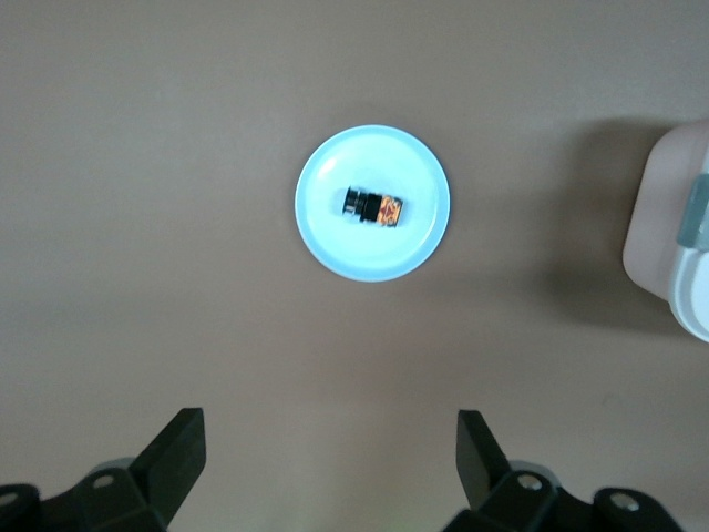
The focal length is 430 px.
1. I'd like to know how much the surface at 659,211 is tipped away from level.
About 80 deg
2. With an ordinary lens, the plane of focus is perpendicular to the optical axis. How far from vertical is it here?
About 78 deg
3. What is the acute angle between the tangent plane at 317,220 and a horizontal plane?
About 7 deg
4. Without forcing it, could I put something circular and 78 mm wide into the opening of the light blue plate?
Yes
